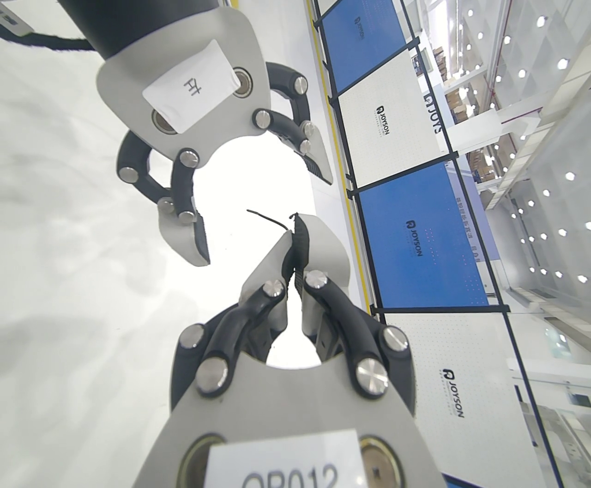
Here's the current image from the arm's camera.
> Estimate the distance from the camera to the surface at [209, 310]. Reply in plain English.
The image puts the surface at [209, 310] at a depth of 30 centimetres.
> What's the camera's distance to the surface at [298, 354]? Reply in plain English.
Along the camera's viewing axis, the surface at [298, 354] is 42 centimetres out.
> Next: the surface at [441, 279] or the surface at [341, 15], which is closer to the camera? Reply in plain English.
Of the surface at [441, 279] and the surface at [341, 15], nearest the camera position is the surface at [441, 279].
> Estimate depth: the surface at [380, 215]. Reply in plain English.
Relative to the camera, the surface at [380, 215] sits at a depth of 242 centimetres.
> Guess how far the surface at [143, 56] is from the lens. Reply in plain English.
Relative to the camera, the surface at [143, 56] sits at a depth of 8 centimetres.
